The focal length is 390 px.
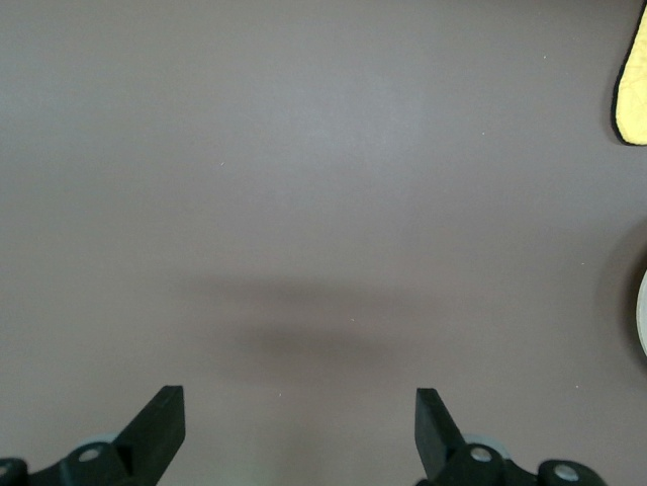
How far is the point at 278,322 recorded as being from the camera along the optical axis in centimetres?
58.5

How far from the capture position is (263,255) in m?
0.571

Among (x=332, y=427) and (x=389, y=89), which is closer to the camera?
(x=389, y=89)

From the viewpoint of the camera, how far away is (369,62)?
1.760 feet

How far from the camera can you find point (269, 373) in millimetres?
598

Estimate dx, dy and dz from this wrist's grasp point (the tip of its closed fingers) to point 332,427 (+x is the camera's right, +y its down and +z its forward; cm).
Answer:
(1.9, 21.9, 44.6)

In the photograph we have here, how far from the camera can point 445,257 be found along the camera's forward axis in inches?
22.51

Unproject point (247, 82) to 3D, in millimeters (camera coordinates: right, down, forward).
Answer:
(-110, -229, 542)

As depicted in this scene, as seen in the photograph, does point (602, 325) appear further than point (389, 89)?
Yes

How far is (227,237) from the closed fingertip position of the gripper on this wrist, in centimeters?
43.2

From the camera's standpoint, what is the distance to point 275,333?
0.588 metres

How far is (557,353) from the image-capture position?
0.590 meters

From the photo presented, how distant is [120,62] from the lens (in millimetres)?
541

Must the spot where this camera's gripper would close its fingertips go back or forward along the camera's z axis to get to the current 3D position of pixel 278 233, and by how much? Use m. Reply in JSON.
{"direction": "forward", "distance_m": 0.402}

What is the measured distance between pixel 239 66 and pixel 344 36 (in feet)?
0.492

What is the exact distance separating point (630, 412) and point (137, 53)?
2.959 feet

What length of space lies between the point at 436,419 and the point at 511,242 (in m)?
0.506

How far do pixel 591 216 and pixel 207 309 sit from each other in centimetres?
57.8

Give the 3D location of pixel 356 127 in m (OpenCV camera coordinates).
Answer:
(0.041, -0.168, 0.547)

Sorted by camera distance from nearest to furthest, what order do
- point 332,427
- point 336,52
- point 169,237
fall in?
point 336,52, point 169,237, point 332,427

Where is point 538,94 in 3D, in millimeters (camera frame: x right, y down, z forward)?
(294, -212, 540)

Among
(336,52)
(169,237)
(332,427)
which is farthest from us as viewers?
(332,427)

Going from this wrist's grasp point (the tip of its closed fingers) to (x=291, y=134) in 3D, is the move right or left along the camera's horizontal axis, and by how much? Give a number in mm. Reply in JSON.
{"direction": "left", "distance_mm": 39}

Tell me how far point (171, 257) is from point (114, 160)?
160 mm

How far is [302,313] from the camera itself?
58.3 centimetres

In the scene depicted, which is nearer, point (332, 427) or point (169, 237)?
point (169, 237)

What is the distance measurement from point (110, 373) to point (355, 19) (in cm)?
63.2
